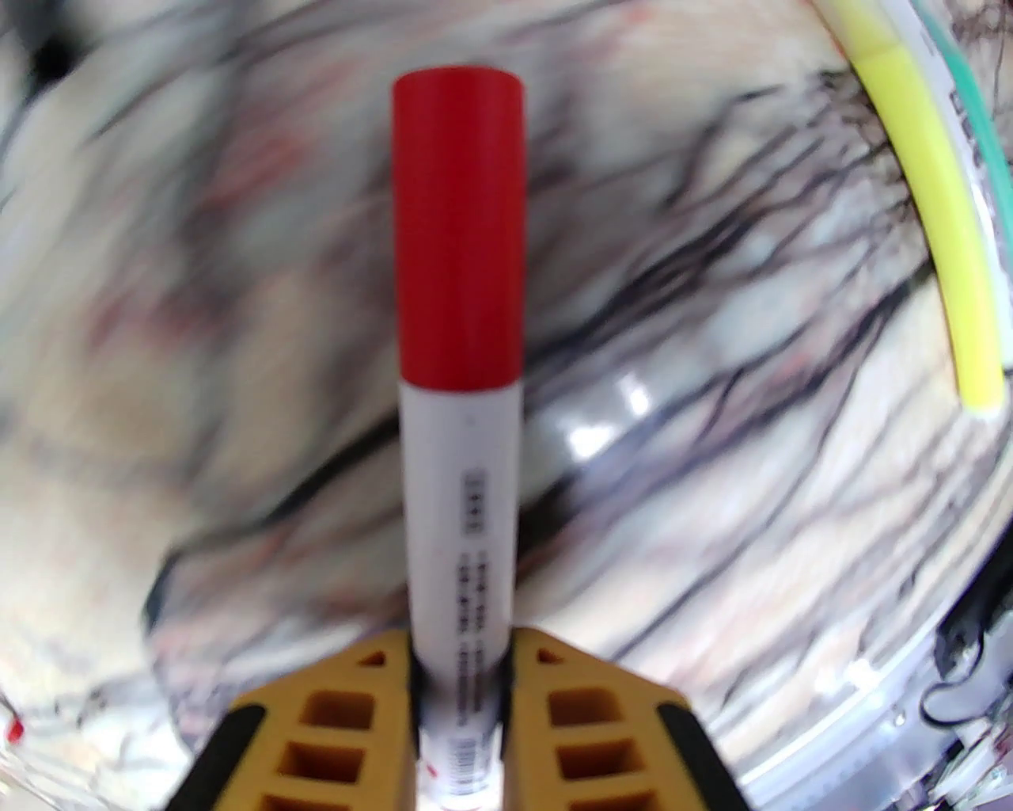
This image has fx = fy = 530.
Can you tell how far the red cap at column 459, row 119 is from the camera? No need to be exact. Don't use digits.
Five centimetres
